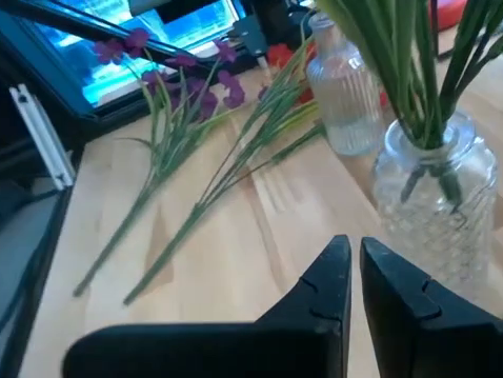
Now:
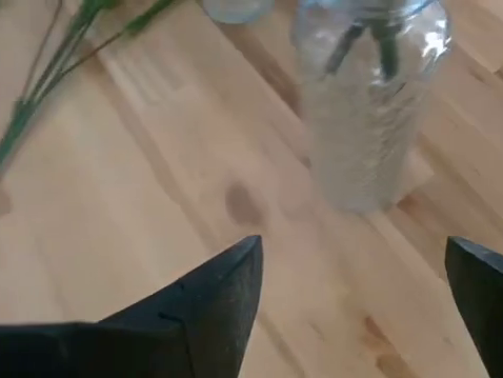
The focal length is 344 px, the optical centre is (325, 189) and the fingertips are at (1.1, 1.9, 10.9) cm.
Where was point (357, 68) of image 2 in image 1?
[422, 199]
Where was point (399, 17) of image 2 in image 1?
[449, 161]
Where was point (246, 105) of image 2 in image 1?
[349, 218]
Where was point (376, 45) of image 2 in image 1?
[435, 182]
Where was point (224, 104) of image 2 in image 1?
[333, 216]
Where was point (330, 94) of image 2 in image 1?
[406, 217]
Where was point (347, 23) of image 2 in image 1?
[410, 170]
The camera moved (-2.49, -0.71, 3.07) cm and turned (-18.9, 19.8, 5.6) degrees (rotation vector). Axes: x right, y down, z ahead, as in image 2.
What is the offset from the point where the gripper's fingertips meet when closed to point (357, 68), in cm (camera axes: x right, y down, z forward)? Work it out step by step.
Same point in image 1: (422, 199)
Lens distortion: small
Without the rotation = (422, 199) rotated by (18.9, -19.8, -5.6) degrees = (296, 79)
Shift in x = 296 - 357 = -61 px
Pixels from centre = 296 - 325 = -29 px
Depth = (focal length * move right - pixels from centre * move ahead) / shift = (344 * (-2.49) - (-29) * 3.07) / (-61) = (-856.56 - (-89.03)) / (-61) = -767.53 / (-61) = 12.6 cm
Right of the camera = (x - centre x) * depth / focal length = (357 - 325) * 12.6 / 344 = 1.2 cm
Down from the camera = (y - centre y) * depth / focal length = (68 - 189) * 12.6 / 344 = -4.4 cm
Offset = (right, down, depth) - fingertips = (1.2, -4.4, 12.6) - (1.1, 1.9, 10.9) = (0.1, -6.3, 1.7) cm
Is that point where the fingertips would close? no
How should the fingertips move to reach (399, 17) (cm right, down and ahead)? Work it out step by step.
Same point in image 1: (449, 161)
Lens distortion: small
Without the rotation = (449, 161) rotated by (18.9, -19.8, -5.6) degrees = (320, 37)
Shift in x = 320 - 399 = -79 px
Pixels from centre = 320 - 325 = -5 px
Depth = (focal length * move right - pixels from centre * move ahead) / shift = (344 * (-2.49) - (-5) * 3.07) / (-79) = (-856.56 - (-15.35)) / (-79) = -841.21 / (-79) = 10.6 cm
Right of the camera = (x - centre x) * depth / focal length = (399 - 325) * 10.6 / 344 = 2.3 cm
Down from the camera = (y - centre y) * depth / focal length = (17 - 189) * 10.6 / 344 = -5.3 cm
Offset = (right, down, depth) - fingertips = (2.3, -5.3, 10.6) - (1.1, 1.9, 10.9) = (1.2, -7.2, -0.3) cm
Is that point where the fingertips would close? no
